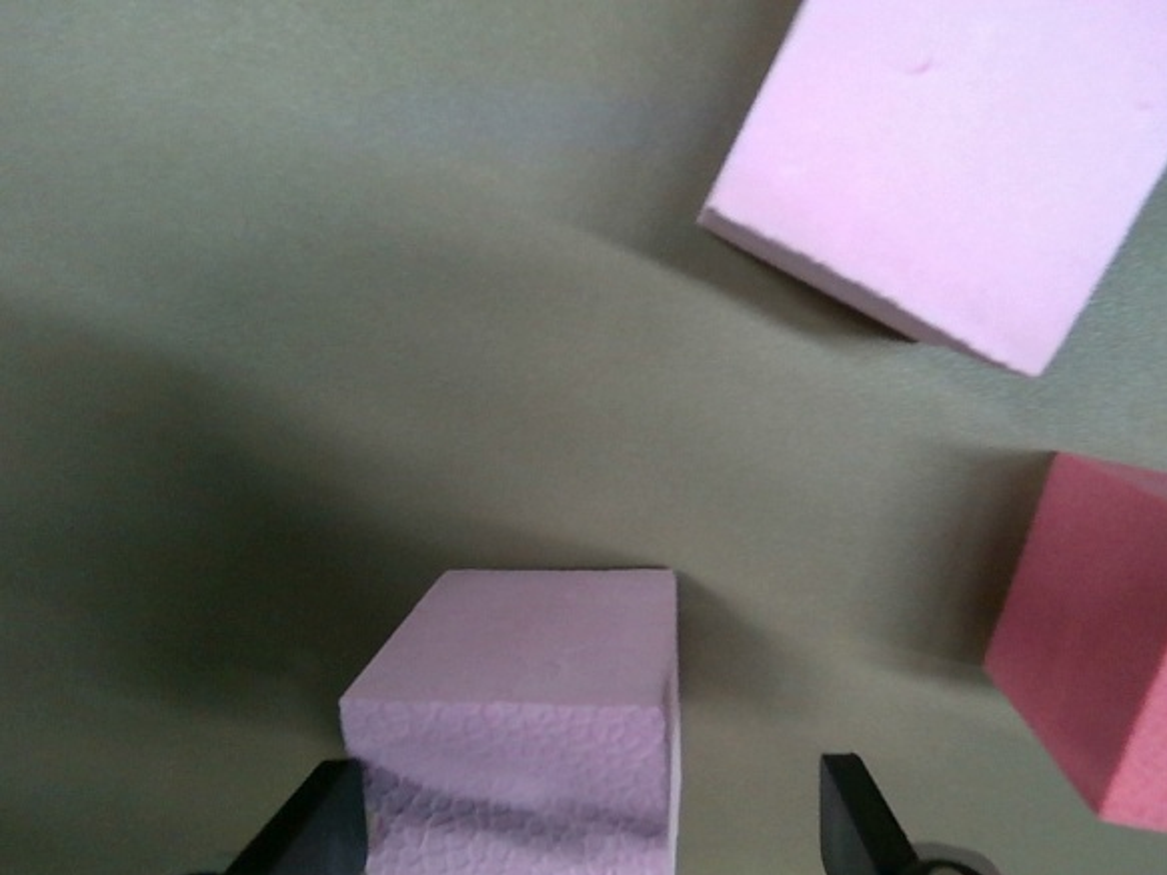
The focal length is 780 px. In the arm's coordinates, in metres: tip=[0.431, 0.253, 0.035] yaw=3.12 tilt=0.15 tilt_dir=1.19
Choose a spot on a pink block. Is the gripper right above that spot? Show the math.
Pink block: at (531, 759)
Where the gripper would land: (594, 765)
Gap right in the picture: about -0.007 m
Gap up in the picture: about 0.019 m
Picture right, in the arm's axes = (cos(yaw), sin(yaw)) = (cos(3.12), sin(3.12)) = (-1.000, 0.022)
Picture up, in the arm's axes = (-sin(yaw), cos(yaw)) = (-0.022, -1.000)
Move = gap right * picture right + gap up * picture up = -0.007 * (-1.000, 0.022) + 0.019 * (-0.022, -1.000) = (0.007, -0.019) m
New position = tip + move = (0.431, 0.253) + (0.007, -0.019) = (0.438, 0.234) m
Distance to move = sqrt(0.007^2 + (-0.019)^2) = 0.02025 m
Lined up (within 0.02 m)? 0.02025 >= 0.02, so no
